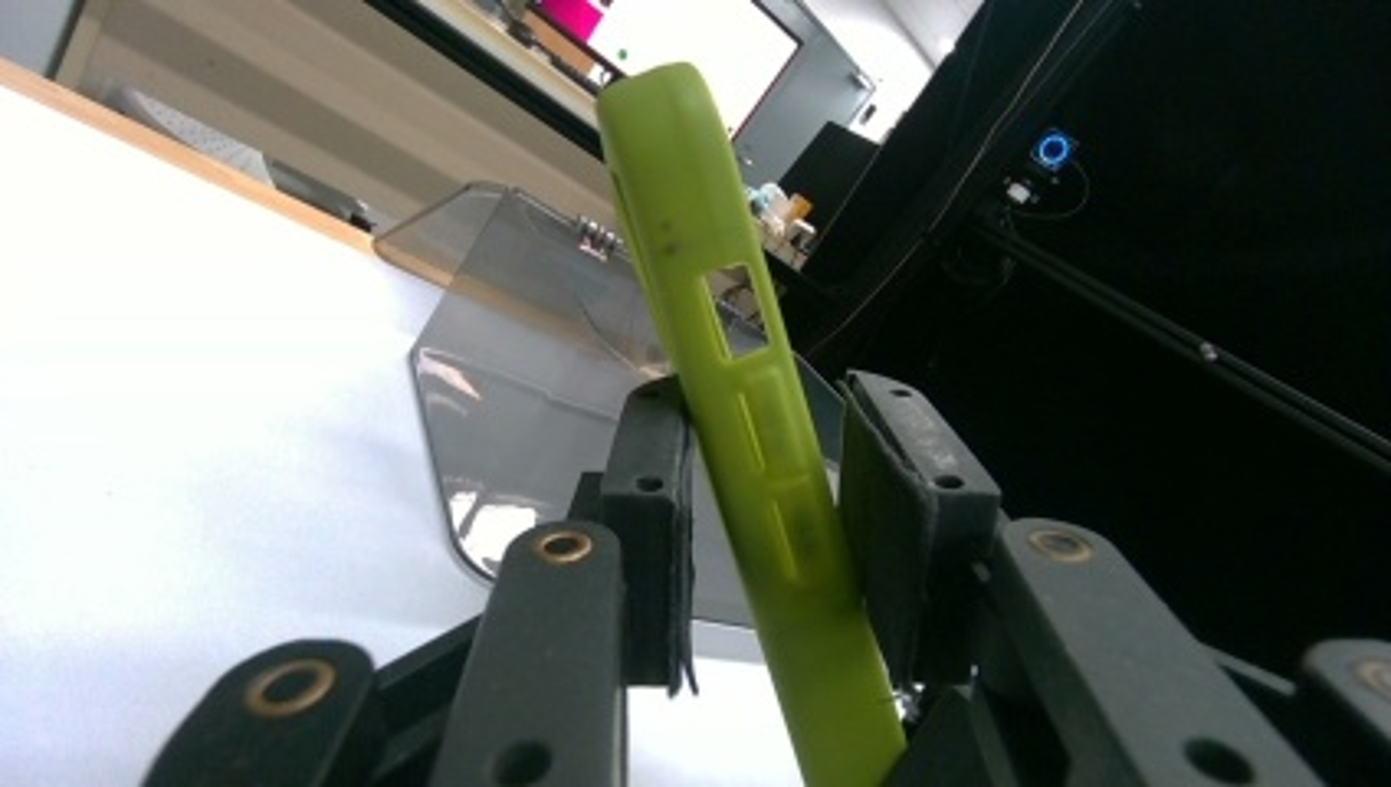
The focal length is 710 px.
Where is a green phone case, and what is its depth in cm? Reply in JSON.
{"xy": [684, 214], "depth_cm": 11.1}
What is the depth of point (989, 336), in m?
1.535
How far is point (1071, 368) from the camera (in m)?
1.372
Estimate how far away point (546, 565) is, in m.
0.068
